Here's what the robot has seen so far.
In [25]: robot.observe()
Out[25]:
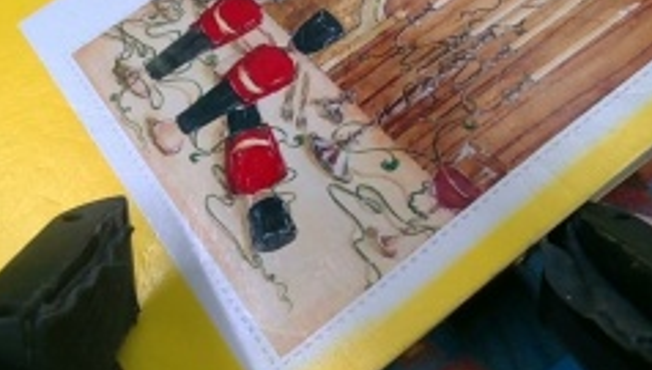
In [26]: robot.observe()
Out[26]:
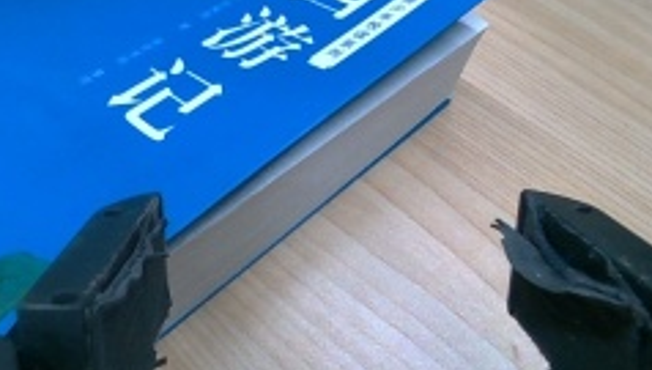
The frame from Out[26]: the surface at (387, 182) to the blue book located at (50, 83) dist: 0.102 meters.
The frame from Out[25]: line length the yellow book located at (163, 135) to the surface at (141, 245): 0.026 meters.
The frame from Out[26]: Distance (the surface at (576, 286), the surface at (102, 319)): 0.060 meters.
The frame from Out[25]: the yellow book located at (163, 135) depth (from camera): 0.116 meters.
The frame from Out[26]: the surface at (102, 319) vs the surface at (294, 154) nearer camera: The surface at (102, 319).
